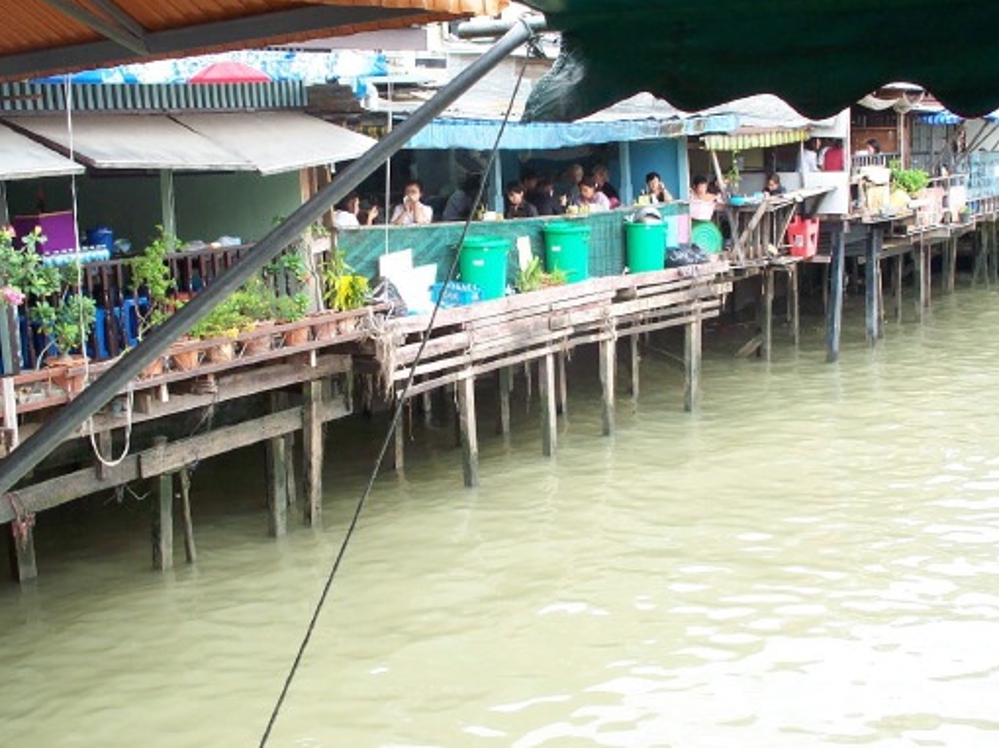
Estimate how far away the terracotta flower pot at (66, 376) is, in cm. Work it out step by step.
Endpoints: (71, 355), (71, 398)
Real span ≈ 32.7 cm
Apparent span = 398 - 355 = 43 px
Focal length ≈ 1280 px
Distance from the camera = focal length × real span / apparent span = 1280 × 32.7 / 43 = 973.4 cm
